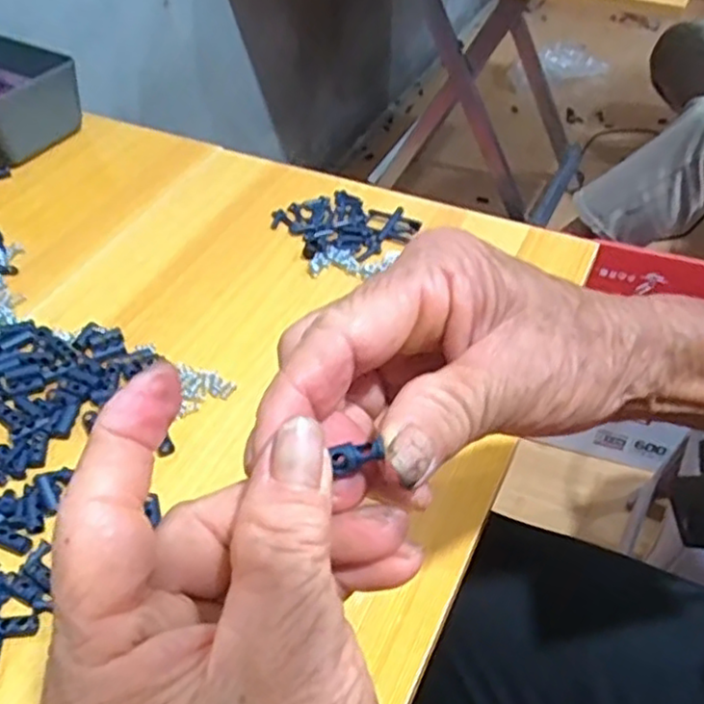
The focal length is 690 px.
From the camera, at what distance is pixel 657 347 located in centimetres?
22.6

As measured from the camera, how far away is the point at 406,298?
19.7cm

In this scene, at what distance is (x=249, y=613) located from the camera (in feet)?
0.502

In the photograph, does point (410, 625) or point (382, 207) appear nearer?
point (410, 625)

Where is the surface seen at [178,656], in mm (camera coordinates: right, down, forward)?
(-38, 67, 150)

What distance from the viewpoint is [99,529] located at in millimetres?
159

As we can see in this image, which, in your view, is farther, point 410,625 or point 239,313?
point 239,313

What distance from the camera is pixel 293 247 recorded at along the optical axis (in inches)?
18.54

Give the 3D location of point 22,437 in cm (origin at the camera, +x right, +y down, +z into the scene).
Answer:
(-16.7, 4.5, 36.0)

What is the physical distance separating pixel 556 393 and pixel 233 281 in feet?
0.975

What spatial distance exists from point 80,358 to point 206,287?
0.301ft

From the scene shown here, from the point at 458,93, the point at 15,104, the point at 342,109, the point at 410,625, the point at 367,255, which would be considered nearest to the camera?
the point at 410,625

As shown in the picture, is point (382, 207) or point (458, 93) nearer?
point (382, 207)

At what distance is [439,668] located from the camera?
380 mm

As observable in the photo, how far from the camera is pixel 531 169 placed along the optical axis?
1508 mm

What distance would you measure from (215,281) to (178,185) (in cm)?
11.7

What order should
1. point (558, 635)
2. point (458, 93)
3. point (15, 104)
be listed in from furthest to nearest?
point (458, 93) > point (15, 104) > point (558, 635)

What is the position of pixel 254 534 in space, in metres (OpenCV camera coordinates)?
(-0.023, 0.043, 0.162)

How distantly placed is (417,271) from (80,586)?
0.391 ft

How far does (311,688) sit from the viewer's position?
14.1cm

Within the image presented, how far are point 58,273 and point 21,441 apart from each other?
0.466 feet

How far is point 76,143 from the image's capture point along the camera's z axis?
0.583 m

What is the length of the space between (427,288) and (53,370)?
0.885 feet
